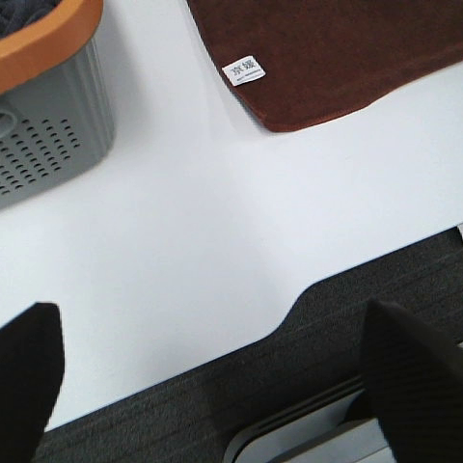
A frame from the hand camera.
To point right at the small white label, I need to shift 3 centimetres right and 4 centimetres up.
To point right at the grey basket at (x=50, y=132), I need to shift 10 centimetres left and 1 centimetre up.
